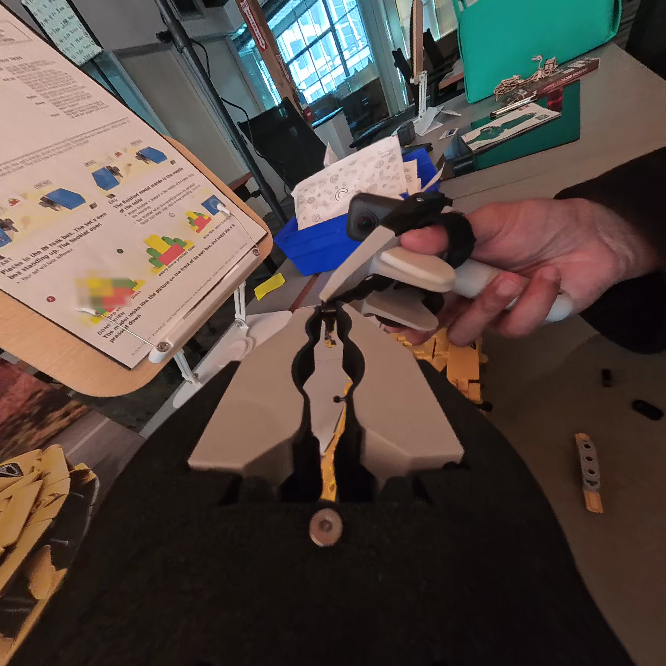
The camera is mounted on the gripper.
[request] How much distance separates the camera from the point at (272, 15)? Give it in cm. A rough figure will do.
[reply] 475 centimeters from the camera.
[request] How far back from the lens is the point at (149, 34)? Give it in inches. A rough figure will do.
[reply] It's about 138 inches away.
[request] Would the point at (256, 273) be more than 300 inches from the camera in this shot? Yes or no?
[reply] No
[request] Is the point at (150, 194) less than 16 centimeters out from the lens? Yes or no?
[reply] No
